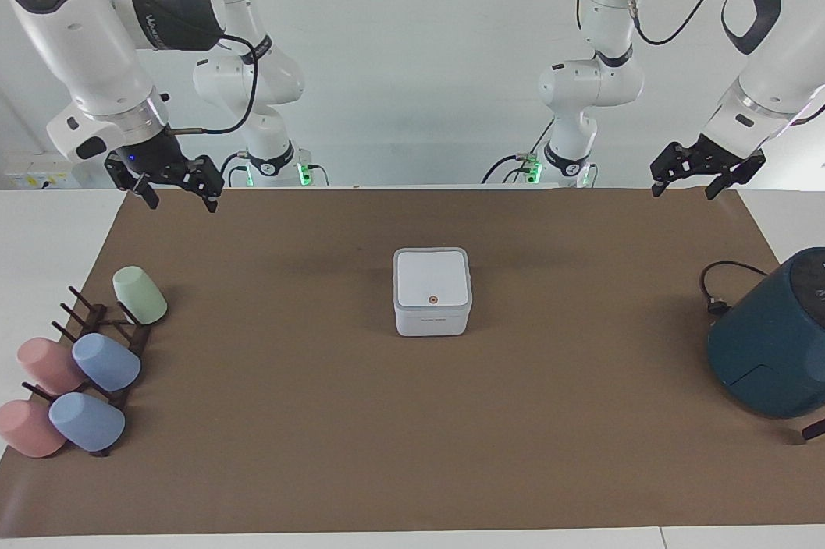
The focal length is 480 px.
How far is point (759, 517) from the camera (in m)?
0.808
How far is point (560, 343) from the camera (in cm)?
99.3
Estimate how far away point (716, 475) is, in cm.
84.5
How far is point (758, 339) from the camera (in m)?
0.830
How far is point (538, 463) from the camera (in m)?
0.852
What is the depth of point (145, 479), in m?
0.822
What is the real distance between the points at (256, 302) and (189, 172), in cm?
42.5
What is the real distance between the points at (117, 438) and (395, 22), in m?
1.364
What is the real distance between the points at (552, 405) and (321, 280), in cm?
55.3
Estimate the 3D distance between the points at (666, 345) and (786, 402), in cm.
21.6
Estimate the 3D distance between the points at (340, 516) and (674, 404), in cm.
65.1
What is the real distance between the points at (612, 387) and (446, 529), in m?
0.417
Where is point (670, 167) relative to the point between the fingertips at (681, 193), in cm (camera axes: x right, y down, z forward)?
-5.8, -2.6, -7.5
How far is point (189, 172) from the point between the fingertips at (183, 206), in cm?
10.4
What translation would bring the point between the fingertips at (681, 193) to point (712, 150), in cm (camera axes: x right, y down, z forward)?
-2.4, -3.8, -12.3
